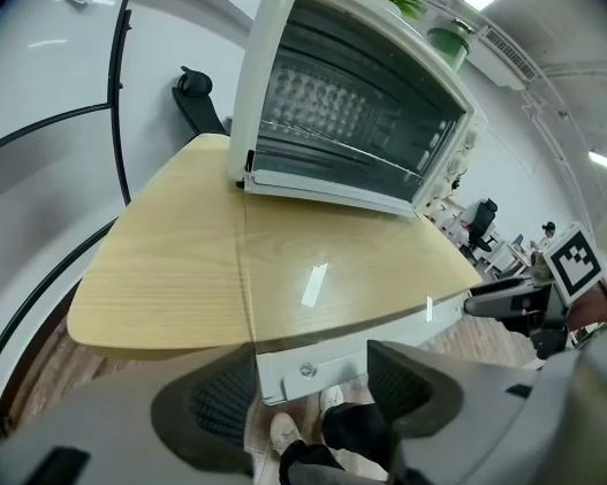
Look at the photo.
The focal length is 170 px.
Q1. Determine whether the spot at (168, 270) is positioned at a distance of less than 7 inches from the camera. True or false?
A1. True

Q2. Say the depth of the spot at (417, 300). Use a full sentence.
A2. The spot at (417, 300) lies at roughly 6.7 inches from the camera.

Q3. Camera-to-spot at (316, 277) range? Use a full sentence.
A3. The range from the camera to the spot at (316, 277) is 6.2 inches.

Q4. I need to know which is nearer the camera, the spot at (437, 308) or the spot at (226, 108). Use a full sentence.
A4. From the camera's viewpoint, the closer of the spot at (437, 308) and the spot at (226, 108) is the spot at (437, 308).

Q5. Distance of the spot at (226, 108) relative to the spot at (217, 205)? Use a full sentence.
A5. Between the spot at (217, 205) and the spot at (226, 108), the distance is 63.3 inches.

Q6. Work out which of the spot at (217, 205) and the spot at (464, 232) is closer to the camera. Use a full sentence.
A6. Depth-wise, of the spot at (217, 205) and the spot at (464, 232), the nearer is the spot at (217, 205).

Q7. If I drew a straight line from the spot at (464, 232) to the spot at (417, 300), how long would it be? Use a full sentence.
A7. The vector from the spot at (464, 232) to the spot at (417, 300) has a length of 132.7 inches.

